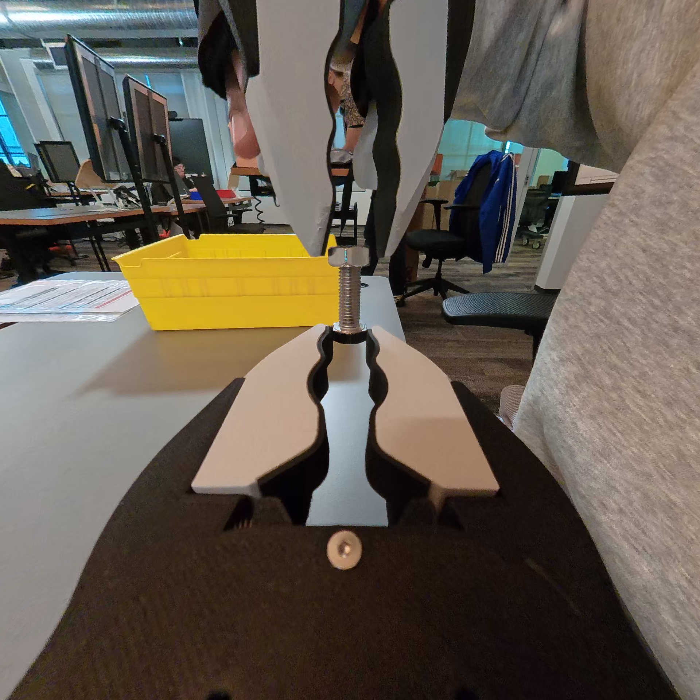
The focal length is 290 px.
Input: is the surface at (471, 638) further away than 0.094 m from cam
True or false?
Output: false
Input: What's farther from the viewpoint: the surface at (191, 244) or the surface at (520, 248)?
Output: the surface at (520, 248)
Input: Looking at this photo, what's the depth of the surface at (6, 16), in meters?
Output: about 3.76 m
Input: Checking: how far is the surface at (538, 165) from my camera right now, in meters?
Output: about 4.64 m
